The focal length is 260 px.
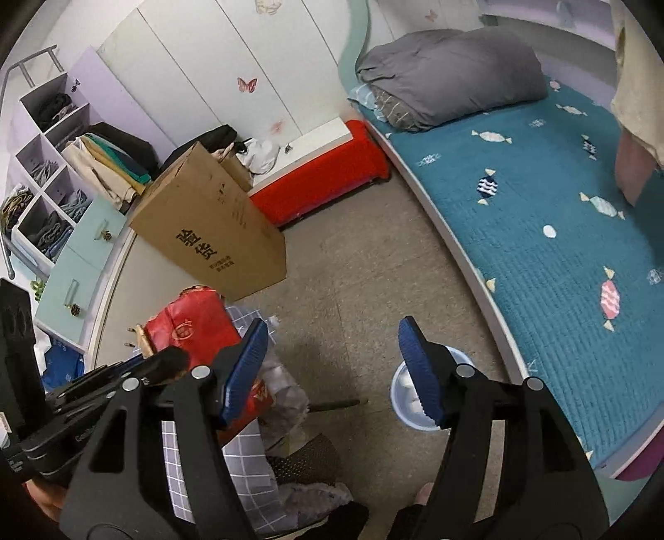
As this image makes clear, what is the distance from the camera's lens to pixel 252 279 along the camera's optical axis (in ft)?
4.494

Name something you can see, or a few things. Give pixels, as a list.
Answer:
- small basin [409, 393]

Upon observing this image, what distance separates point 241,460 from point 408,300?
0.897 m

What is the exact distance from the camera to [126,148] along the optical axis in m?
1.003

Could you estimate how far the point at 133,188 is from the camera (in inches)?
39.42

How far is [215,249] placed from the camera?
116.5 cm

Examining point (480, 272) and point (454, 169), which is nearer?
point (480, 272)

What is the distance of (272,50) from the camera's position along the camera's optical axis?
1.057 meters

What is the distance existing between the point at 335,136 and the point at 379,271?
0.763m

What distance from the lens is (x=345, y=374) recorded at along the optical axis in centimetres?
96.1

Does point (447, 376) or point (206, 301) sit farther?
point (206, 301)

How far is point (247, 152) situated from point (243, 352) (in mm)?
1471

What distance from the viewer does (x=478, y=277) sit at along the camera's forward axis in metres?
0.558

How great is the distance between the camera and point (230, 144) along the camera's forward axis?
1.276m

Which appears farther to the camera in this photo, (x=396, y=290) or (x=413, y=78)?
(x=396, y=290)

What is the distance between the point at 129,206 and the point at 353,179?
1294 millimetres

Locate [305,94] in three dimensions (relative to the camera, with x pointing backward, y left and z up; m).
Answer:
(-1.310, 0.173, 0.962)

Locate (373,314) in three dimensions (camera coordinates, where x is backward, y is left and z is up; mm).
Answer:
(-1065, -168, -251)
